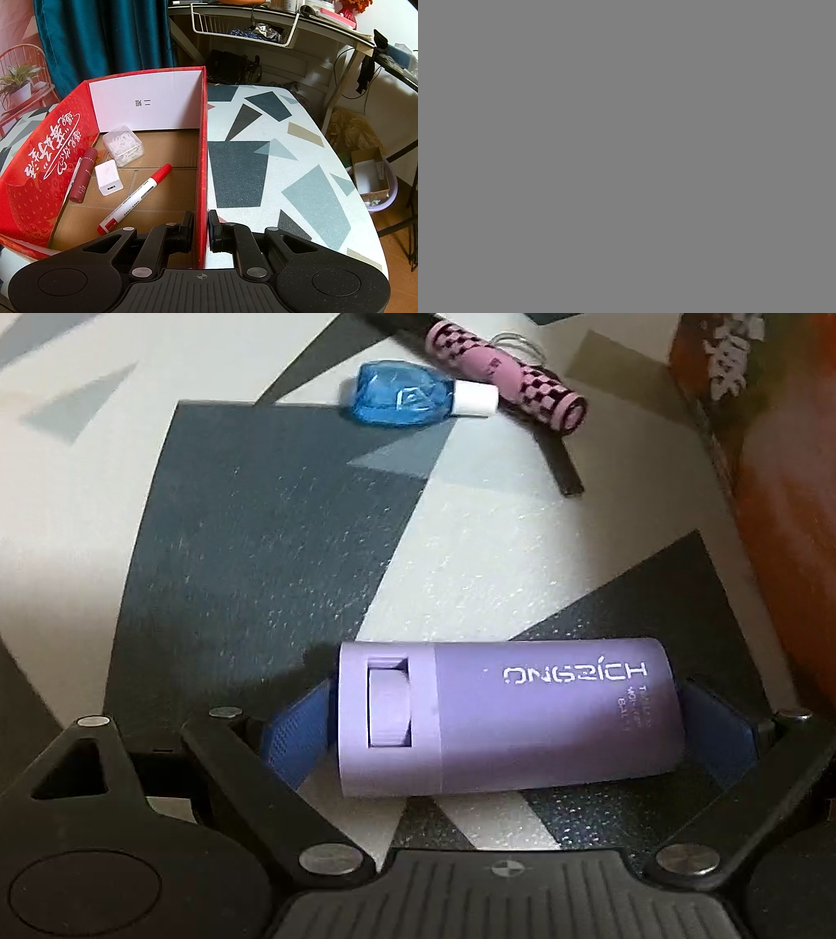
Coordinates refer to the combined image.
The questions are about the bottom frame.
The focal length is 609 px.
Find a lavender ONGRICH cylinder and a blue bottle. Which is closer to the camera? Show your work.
Lavender ONGRICH cylinder: at (504, 717), depth ≈ 13.3 cm
Blue bottle: at (399, 393), depth ≈ 22.1 cm
Compare the depths: 13.3 < 22.1
Answer: lavender ONGRICH cylinder
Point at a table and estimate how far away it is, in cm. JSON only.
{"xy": [75, 475], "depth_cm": 19.0}
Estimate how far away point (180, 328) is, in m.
0.255
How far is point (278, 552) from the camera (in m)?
0.185
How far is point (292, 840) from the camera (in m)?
0.063
